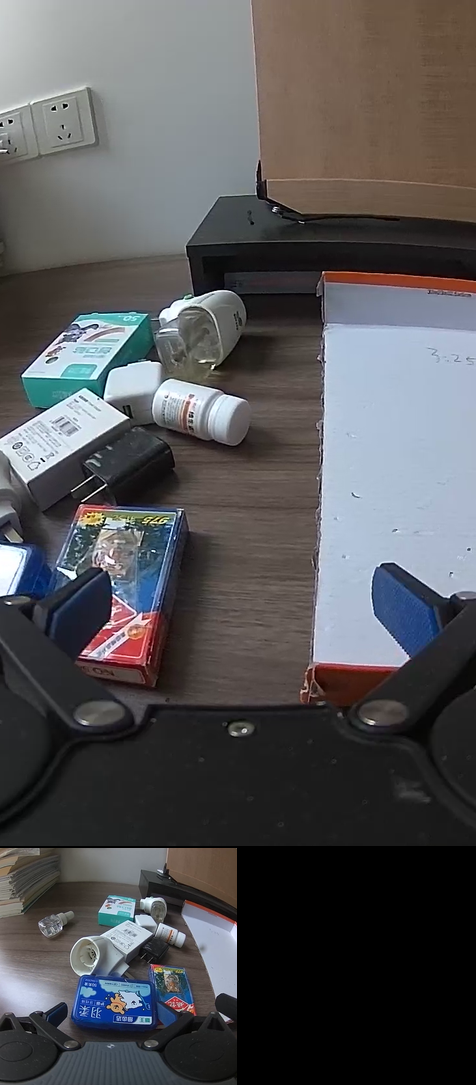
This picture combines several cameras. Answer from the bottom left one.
is the black adapter at (153, 951) closer than 27 cm to the camera
Yes or no?
Yes.
i need the depth for the pill bottle at (169, 934)
24 cm.
What's the depth of the card deck box at (172, 988) in this frame?
17 cm.
What depth would a depth sensor at the camera report for the blue floss-pick case at (114, 1003)?
13 cm.
Range to the small white cube at (145, 922)?
25 cm.
Seen from the camera, which is farther off, the white charger box at (128, 939) or the teal box at (117, 910)?
The teal box.
How far is the point at (135, 916) from me, looking through this camera?
26 cm.
